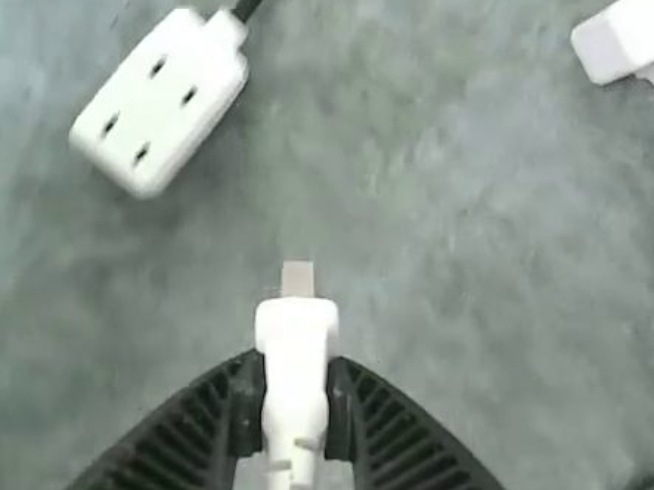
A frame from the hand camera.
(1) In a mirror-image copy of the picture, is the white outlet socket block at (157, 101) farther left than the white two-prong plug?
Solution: No
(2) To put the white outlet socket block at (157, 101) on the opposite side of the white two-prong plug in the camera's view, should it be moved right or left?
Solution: Right
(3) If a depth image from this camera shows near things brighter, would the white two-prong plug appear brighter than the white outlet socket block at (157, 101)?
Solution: Yes
